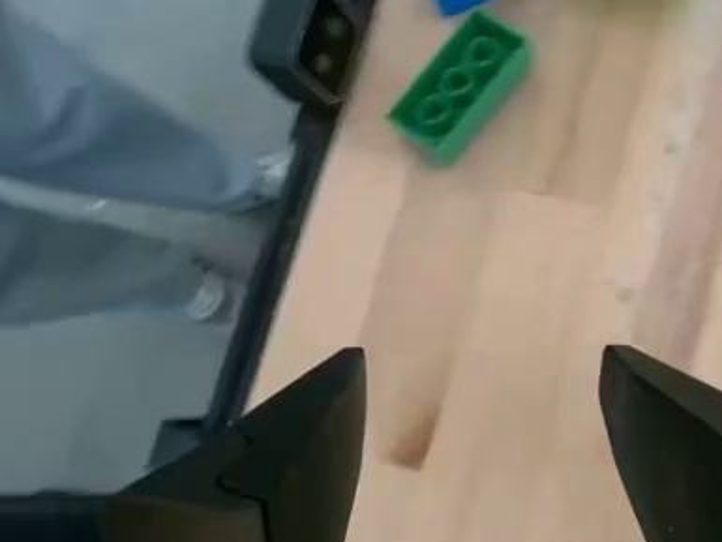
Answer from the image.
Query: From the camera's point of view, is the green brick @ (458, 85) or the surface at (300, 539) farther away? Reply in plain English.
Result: Farther: the green brick @ (458, 85)
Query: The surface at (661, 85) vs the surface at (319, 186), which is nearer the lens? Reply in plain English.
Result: The surface at (661, 85) is closest.
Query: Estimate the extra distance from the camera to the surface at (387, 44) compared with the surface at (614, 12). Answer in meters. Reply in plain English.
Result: Something like 0.042 m.
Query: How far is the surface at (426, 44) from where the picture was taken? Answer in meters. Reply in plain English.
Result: Approximately 0.295 m.
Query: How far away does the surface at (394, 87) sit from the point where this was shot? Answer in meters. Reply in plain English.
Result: The surface at (394, 87) sits about 0.297 m away.
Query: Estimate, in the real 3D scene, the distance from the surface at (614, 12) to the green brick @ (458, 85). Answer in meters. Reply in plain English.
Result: It comes to 0.078 m.
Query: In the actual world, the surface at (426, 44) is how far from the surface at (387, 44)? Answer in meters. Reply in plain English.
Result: My estimate is 0.021 m.
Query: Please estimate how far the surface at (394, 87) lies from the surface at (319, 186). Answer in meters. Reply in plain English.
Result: Approximately 0.061 m.
